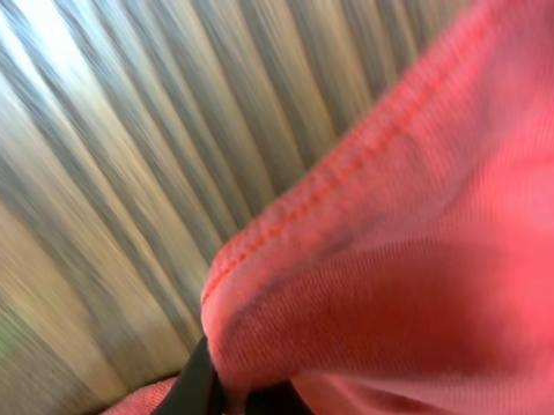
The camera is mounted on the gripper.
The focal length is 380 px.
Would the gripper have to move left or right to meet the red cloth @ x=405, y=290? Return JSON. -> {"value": "right"}
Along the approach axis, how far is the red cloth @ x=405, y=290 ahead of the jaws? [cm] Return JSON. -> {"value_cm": 0.8}
